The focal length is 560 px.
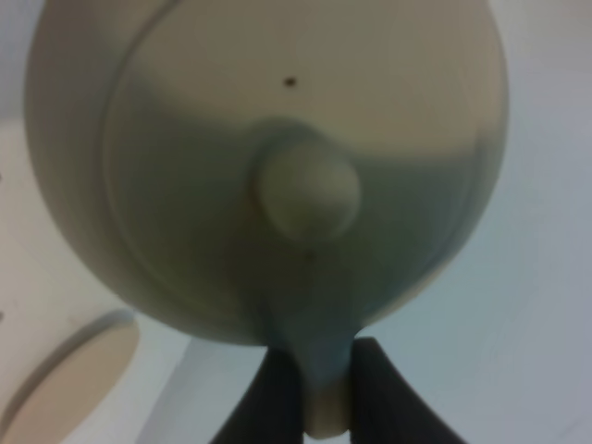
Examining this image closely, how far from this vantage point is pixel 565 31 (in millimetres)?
391

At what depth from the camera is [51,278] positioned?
279mm

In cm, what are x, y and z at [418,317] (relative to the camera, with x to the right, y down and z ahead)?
(10.8, 8.6, 50.9)

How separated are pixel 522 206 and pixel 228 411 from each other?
1.239ft

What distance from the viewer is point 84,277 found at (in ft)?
1.012

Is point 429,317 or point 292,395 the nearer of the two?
point 292,395

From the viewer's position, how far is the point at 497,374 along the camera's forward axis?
19.90 inches

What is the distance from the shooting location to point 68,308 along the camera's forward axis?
31.3cm

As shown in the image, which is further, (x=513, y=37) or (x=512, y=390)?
(x=512, y=390)

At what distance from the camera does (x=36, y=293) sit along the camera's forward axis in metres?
0.275

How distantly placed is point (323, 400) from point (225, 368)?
0.524 metres

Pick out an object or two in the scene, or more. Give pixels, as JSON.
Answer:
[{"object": "handle", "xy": [314, 365]}, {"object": "lid", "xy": [278, 103]}, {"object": "teapot", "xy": [65, 166]}]

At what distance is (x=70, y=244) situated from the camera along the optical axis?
0.245 meters

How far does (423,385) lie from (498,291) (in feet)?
0.395

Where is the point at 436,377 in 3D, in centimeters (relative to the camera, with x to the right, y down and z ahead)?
(12.8, 14.4, 52.6)

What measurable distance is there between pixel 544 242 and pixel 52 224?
1.186 feet

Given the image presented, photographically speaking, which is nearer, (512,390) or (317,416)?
(317,416)

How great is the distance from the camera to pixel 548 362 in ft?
1.567
